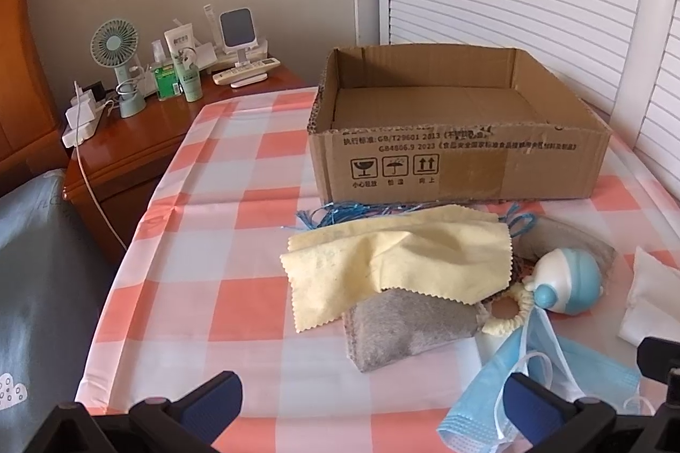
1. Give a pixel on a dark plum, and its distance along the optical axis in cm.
I can't spot any dark plum.
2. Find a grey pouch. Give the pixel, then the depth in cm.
[405, 334], 24 cm
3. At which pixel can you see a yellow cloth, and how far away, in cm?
[405, 259], 25 cm
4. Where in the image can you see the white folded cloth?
[673, 307]
